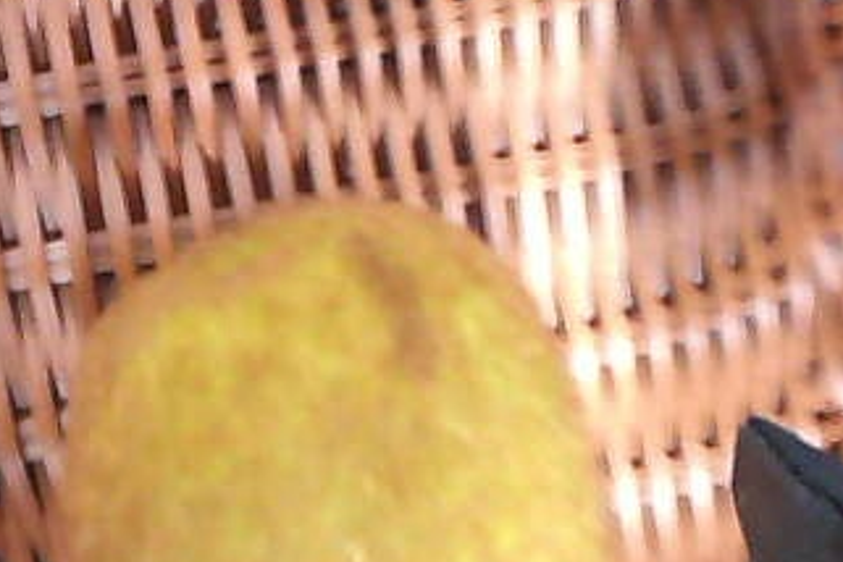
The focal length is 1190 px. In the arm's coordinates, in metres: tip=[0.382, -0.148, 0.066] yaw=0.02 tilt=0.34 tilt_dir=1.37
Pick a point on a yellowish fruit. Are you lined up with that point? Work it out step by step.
Yellowish fruit: pixel (345, 516)
Where the gripper would land: (307, 459)
Error right in the picture ~ 0.002 m
Error up in the picture ~ -0.001 m
Picture right, in the arm's axes = (cos(yaw), sin(yaw)) = (cos(0.02), sin(0.02)) = (1.000, 0.020)
Picture up, in the arm's axes = (-sin(yaw), cos(yaw)) = (-0.020, 1.000)
Move = error right * picture right + error up * picture up = 0.002 * (1.000, 0.020) + (-0.001) * (-0.020, 1.000) = (0.002, -0.001) m
Target = tip + move = (0.382, -0.148) + (0.002, -0.001) = (0.384, -0.149) m
Length of the move = sqrt(0.002**2 + (-0.001)**2) = 0.002 m
Lined up (within 0.02 m)? 0.002 < 0.02, so yes
